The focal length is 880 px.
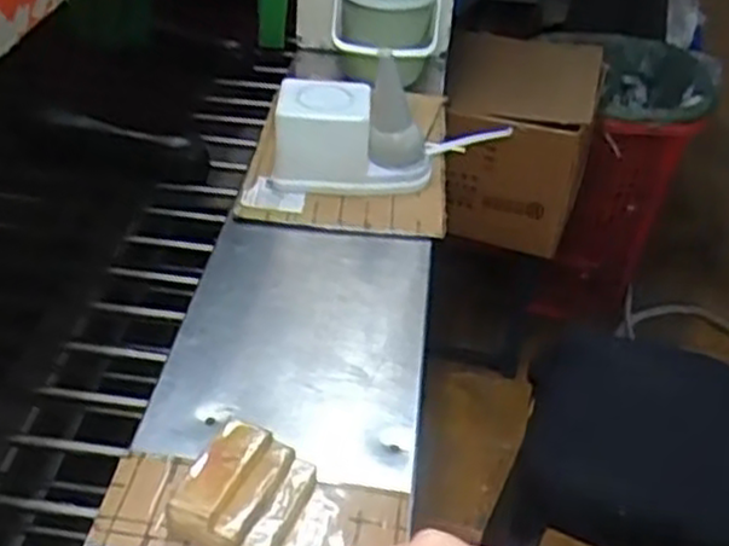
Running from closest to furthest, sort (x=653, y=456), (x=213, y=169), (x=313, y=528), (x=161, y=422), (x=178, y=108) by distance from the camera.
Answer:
(x=313, y=528) → (x=161, y=422) → (x=653, y=456) → (x=213, y=169) → (x=178, y=108)

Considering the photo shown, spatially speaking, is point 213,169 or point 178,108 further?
point 178,108

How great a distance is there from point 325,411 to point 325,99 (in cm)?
41.8

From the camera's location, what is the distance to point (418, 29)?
50.72 inches

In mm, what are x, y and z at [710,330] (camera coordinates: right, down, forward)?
(916, 152, 2365)

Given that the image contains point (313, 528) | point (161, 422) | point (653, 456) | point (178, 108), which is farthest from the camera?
point (178, 108)

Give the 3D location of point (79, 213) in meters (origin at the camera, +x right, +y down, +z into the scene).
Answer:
(-0.376, -0.079, 1.148)

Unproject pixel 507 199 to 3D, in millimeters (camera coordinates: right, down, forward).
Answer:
(274, -141, 1700)

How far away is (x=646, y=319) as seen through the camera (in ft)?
7.554

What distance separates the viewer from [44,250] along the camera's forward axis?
1.149 meters

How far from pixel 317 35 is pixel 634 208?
89.2 cm

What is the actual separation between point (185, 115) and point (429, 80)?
412 millimetres

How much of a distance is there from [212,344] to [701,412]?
62.1cm

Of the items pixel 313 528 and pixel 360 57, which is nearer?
pixel 313 528

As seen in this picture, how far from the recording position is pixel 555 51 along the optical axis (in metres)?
1.922

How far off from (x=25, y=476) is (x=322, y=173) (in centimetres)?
53.2

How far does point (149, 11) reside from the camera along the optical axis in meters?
1.392

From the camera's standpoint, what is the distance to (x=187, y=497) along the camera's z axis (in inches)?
25.22

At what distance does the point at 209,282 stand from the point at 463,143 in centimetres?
38.5

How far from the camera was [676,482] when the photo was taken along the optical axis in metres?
1.040

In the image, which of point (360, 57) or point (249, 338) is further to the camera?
point (360, 57)

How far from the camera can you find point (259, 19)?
1.421 m

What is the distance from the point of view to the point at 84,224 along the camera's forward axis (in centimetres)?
115.0
